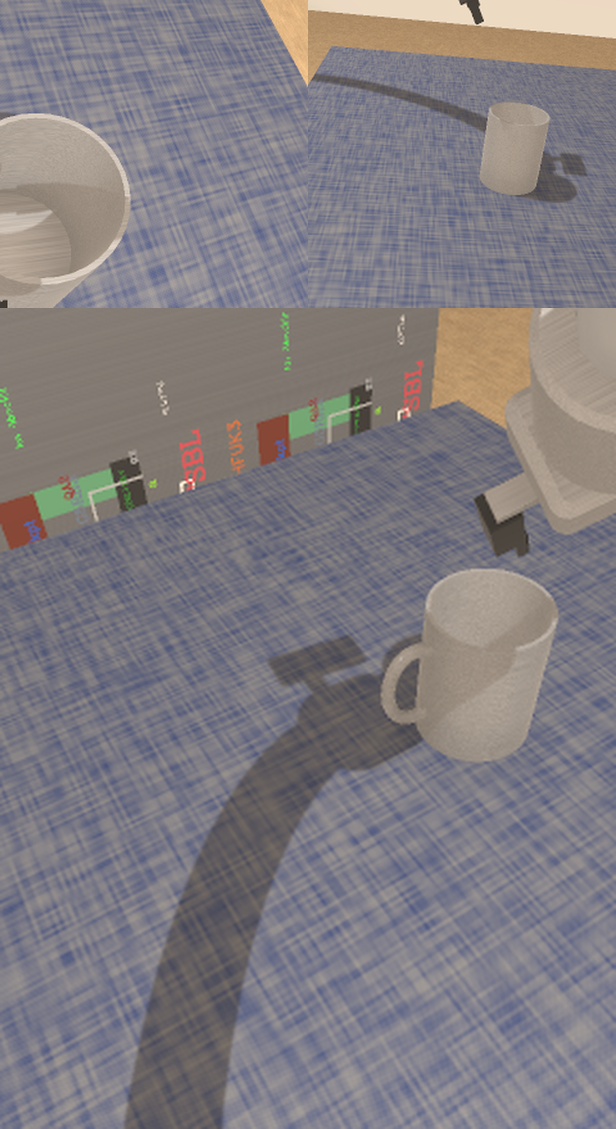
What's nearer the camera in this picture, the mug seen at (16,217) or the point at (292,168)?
The mug seen at (16,217)
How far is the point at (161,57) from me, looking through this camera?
50.2 cm
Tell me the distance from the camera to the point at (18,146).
32.2 cm
